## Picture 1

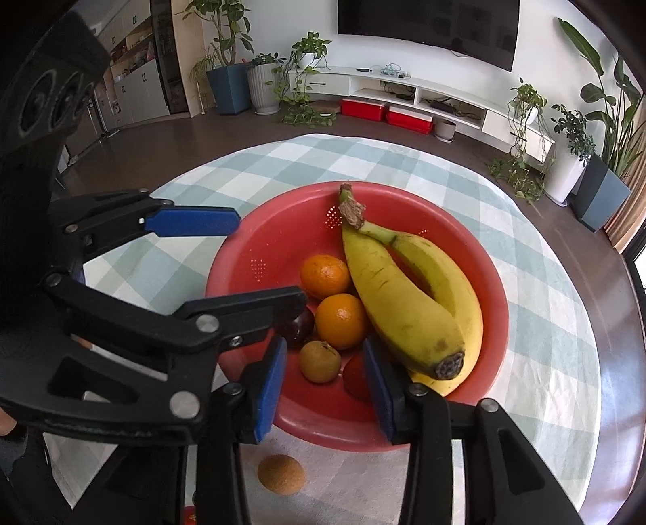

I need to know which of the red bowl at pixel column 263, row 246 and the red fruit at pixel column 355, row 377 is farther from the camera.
The red bowl.
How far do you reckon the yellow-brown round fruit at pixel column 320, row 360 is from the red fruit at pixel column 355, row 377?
2.3 cm.
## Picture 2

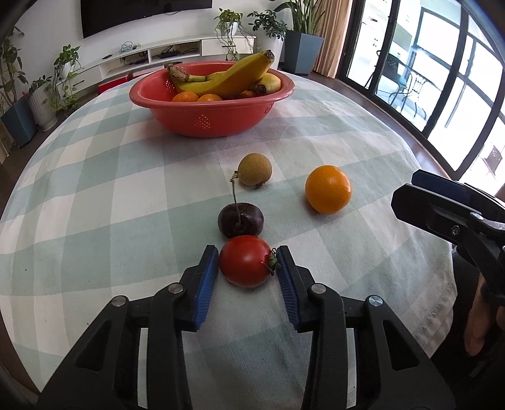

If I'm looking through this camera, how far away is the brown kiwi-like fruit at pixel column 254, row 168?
15.2 cm.
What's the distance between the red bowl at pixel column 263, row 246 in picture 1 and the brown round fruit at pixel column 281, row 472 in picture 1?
15.3 cm.
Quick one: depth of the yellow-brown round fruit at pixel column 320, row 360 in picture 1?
13.9 cm.
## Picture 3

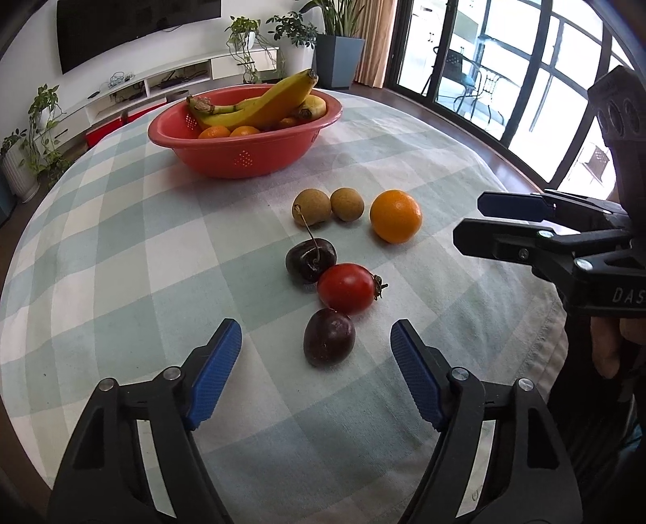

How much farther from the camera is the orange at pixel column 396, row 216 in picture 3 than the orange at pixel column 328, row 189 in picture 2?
2.7 cm.
